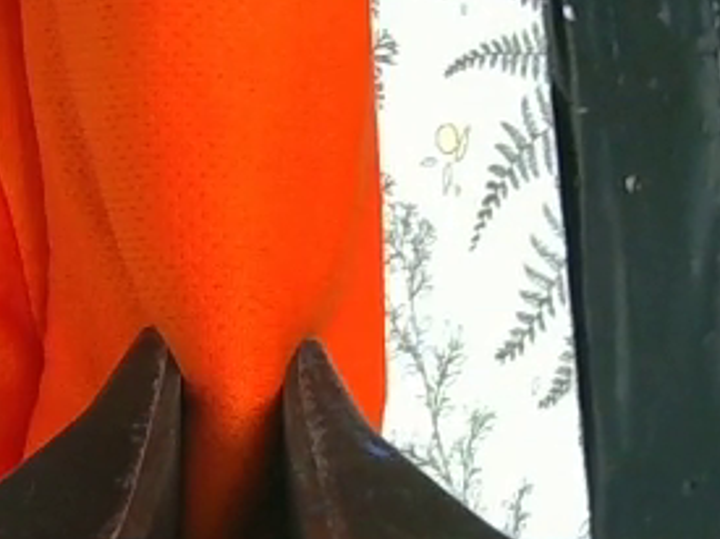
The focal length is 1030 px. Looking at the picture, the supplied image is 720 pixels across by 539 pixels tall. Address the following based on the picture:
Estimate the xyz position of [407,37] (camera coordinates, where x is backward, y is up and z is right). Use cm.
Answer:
(-24.6, 5.5, 1.1)

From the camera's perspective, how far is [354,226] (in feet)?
0.431

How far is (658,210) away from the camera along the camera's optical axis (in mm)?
305

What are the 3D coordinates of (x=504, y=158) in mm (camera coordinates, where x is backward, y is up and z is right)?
(-265, 28, 36)

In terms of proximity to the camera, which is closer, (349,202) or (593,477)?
(349,202)

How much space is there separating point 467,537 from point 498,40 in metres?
0.202

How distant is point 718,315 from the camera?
32.0 cm

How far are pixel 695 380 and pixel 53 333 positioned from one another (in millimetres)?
223

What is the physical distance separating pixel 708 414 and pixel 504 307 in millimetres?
90

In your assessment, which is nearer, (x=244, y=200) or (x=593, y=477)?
(x=244, y=200)

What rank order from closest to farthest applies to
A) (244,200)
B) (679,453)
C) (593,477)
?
(244,200) → (593,477) → (679,453)

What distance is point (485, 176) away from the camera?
0.261 metres

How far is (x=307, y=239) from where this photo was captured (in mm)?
123

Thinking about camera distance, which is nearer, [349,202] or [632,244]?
[349,202]

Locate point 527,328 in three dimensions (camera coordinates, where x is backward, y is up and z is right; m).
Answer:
(-0.269, -0.015, 0.042)

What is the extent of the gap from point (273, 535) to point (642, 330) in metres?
0.201

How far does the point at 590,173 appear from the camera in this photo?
0.288m

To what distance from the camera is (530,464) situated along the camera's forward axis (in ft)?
0.883

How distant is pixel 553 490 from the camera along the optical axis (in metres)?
0.275

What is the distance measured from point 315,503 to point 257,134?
48mm

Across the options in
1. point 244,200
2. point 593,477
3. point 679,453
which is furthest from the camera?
point 679,453

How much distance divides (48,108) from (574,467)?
0.634ft

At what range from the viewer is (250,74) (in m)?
0.118
